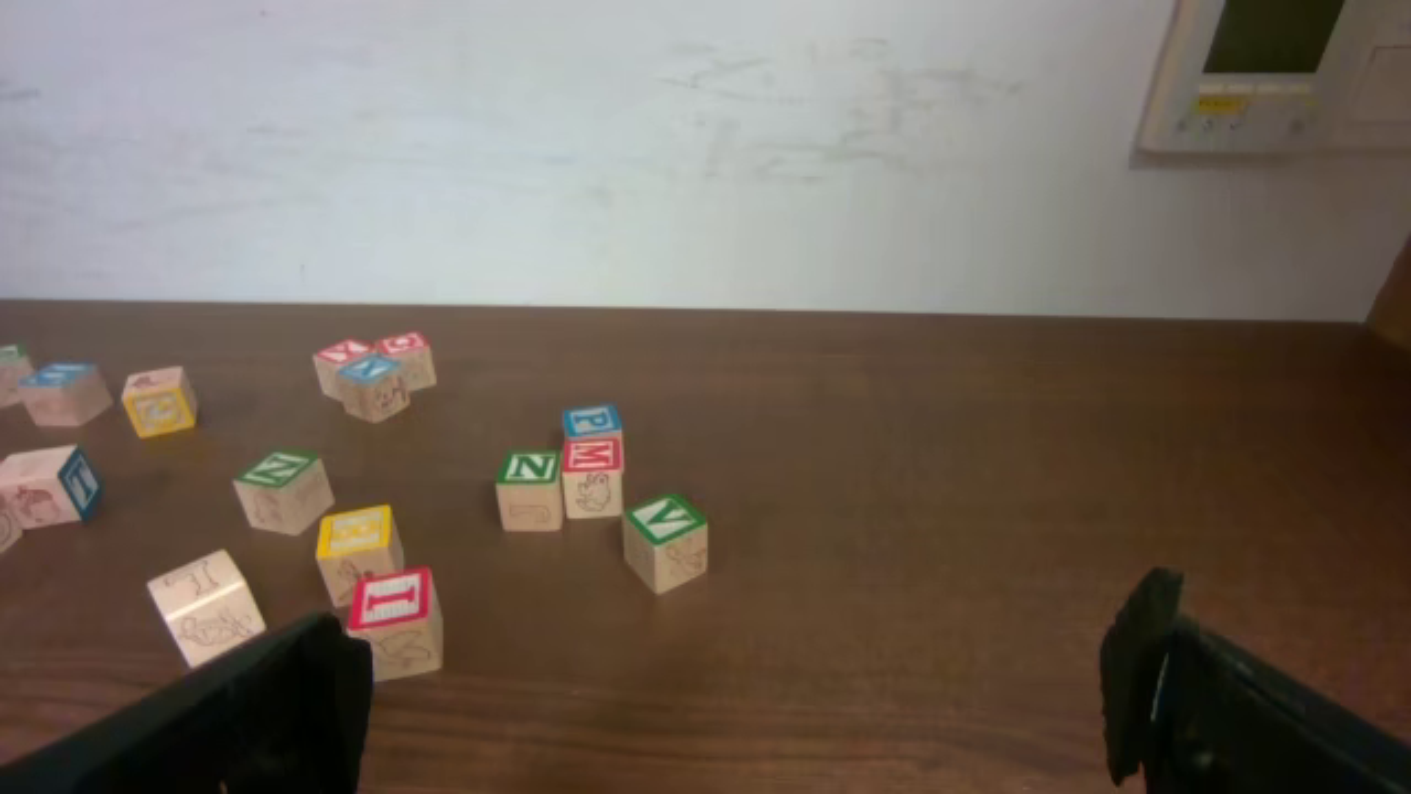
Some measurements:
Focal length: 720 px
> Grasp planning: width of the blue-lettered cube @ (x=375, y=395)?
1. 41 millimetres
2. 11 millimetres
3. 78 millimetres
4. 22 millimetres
1. 41 millimetres
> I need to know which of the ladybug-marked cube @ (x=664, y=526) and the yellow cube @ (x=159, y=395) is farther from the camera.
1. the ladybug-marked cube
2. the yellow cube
2. the yellow cube
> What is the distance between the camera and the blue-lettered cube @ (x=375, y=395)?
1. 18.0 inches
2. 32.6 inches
1. 18.0 inches
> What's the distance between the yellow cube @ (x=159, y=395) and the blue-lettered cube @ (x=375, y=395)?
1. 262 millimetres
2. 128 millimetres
2. 128 millimetres
